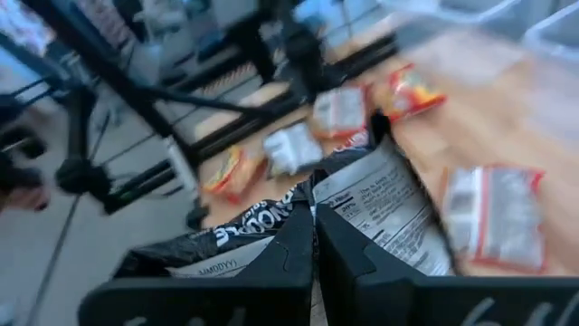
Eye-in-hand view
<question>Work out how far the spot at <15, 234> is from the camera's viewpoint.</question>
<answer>Depth: 115.1 inches.</answer>
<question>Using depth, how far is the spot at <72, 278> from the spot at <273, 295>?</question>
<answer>108.7 inches</answer>
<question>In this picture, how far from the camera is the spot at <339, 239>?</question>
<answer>I'd say 3.0 inches.</answer>
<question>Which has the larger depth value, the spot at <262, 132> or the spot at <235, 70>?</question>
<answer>The spot at <235, 70> is farther.</answer>
